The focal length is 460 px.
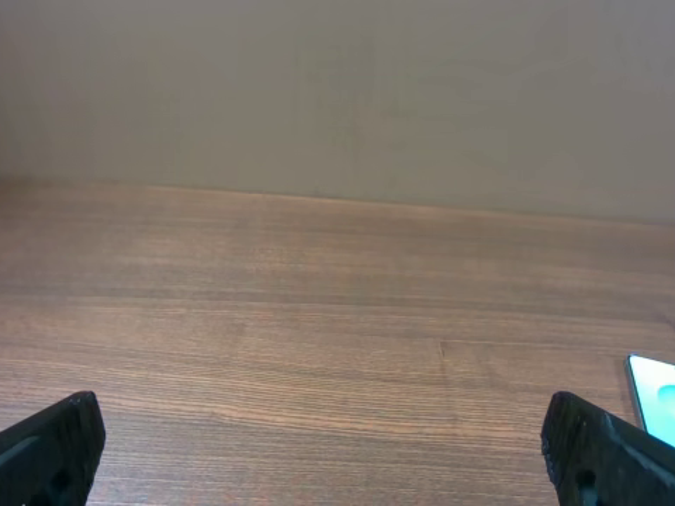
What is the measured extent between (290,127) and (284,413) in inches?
15.60

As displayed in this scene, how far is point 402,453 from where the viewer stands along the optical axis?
287mm

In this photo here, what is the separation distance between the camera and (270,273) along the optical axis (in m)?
0.459

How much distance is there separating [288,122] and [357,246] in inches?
7.71

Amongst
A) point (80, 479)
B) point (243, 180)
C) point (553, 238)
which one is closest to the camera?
point (80, 479)

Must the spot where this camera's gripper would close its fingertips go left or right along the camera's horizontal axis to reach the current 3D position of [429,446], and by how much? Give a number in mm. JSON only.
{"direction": "right", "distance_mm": 62}

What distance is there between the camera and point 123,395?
1.018 ft

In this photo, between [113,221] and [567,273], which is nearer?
[567,273]

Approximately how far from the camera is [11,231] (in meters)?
0.501

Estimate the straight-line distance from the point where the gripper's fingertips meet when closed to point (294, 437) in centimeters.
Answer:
21.6

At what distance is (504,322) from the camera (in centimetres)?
41.5

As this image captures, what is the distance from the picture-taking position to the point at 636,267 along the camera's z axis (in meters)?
0.522

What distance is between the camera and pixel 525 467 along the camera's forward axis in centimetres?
28.5

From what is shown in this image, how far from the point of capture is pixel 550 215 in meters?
0.634

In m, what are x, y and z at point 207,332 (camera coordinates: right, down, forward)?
(-0.108, 0.066, 0.375)

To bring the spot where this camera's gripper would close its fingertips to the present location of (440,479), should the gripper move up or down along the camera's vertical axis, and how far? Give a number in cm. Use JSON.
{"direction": "down", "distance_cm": 10.2}

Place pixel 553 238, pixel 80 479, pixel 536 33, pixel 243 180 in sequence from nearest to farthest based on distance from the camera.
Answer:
pixel 80 479 < pixel 536 33 < pixel 553 238 < pixel 243 180

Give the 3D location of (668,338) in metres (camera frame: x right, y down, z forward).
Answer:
(0.298, 0.076, 0.411)

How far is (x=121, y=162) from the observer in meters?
0.625

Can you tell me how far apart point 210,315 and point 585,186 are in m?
0.519

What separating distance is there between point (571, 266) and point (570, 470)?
0.478 metres

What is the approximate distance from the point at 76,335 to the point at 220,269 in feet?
0.472

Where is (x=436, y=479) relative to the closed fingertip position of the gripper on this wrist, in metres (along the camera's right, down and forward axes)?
(0.062, 0.102, 0.177)

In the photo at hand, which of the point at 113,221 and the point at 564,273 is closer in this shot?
the point at 564,273

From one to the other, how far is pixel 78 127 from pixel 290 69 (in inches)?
11.83

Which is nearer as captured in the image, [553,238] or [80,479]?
[80,479]

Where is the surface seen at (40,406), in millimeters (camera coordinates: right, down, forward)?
(-199, 103, 297)
